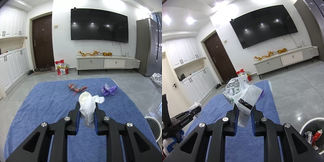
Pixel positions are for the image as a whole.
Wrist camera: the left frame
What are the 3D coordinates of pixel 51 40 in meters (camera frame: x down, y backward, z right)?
(-1.350, -2.158, -1.008)

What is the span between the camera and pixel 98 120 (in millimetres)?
74

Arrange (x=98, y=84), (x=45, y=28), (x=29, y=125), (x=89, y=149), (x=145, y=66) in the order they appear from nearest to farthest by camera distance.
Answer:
(x=89, y=149) < (x=29, y=125) < (x=98, y=84) < (x=145, y=66) < (x=45, y=28)

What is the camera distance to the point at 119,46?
178.0 centimetres

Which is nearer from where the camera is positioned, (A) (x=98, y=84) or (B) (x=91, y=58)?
(A) (x=98, y=84)

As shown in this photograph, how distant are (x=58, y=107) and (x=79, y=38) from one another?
1714 mm

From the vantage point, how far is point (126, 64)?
1731 millimetres

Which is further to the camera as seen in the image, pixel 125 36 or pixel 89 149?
pixel 125 36

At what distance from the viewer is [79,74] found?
70.72 inches

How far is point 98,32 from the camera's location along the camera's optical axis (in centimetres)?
155.7

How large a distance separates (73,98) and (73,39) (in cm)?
165.0

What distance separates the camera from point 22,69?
72.98 inches

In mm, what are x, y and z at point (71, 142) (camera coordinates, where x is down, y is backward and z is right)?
(188, -181, -34)

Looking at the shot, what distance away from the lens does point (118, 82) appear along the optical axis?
1.40m

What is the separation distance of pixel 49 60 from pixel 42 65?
13.92 inches

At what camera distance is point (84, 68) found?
1754 mm

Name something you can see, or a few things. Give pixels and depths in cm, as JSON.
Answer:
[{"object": "crumpled white tissue", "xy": [88, 106], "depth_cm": 9.6}, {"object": "red-and-grey wrapper", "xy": [76, 88], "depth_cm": 41.7}, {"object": "blue rug", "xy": [48, 102], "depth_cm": 35.0}, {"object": "crumpled purple bag", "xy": [108, 89], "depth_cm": 35.0}]

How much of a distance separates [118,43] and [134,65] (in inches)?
29.87
